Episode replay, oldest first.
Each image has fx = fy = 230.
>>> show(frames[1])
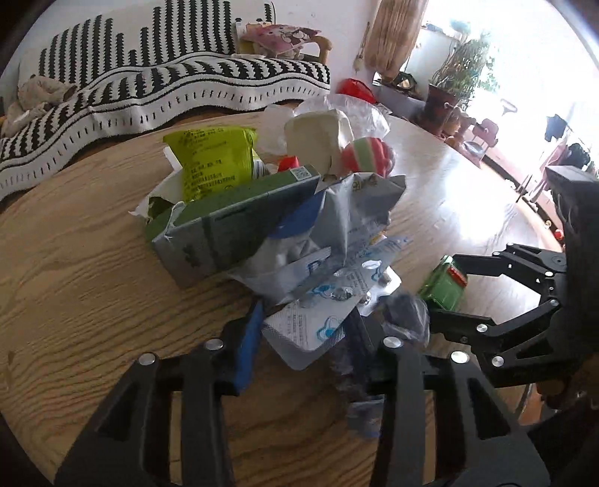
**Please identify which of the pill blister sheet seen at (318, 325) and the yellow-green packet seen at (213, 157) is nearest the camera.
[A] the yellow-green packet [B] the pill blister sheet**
B

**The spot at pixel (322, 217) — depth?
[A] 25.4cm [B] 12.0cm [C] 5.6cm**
B

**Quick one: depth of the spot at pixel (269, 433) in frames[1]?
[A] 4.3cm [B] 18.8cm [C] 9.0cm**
C

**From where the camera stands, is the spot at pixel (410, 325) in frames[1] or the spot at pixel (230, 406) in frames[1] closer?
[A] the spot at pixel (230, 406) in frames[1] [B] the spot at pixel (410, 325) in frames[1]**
A

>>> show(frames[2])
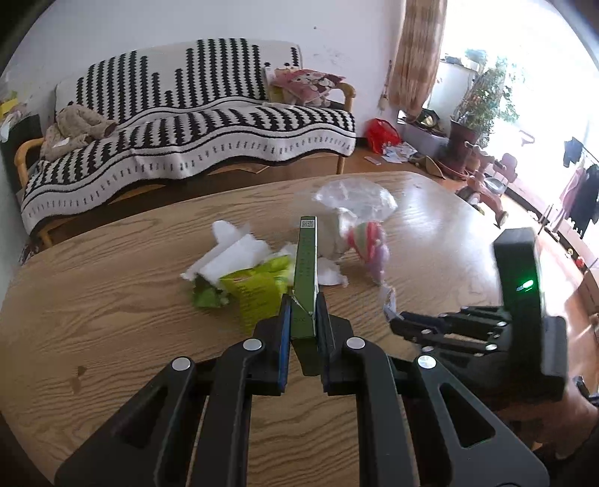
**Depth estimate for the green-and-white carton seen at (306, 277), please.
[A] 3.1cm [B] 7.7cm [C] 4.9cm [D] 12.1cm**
D

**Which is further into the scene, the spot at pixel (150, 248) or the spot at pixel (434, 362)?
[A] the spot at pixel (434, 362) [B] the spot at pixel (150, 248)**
B

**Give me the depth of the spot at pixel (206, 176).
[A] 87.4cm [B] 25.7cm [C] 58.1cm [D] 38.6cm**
A

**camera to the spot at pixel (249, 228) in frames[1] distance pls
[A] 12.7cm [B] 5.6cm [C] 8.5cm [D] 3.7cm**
A

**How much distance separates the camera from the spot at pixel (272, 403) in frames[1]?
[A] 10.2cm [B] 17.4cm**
A

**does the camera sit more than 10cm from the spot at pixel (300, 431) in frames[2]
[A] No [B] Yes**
B

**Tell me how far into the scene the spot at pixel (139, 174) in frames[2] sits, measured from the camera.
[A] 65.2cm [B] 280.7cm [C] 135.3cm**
A

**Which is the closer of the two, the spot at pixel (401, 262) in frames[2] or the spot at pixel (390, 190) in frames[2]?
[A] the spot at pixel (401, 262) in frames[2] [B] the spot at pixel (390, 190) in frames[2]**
A

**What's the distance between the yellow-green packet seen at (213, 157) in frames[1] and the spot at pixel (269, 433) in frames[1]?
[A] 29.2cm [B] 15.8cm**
B

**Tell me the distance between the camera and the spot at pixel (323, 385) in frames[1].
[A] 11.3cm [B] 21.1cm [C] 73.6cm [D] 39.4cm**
A

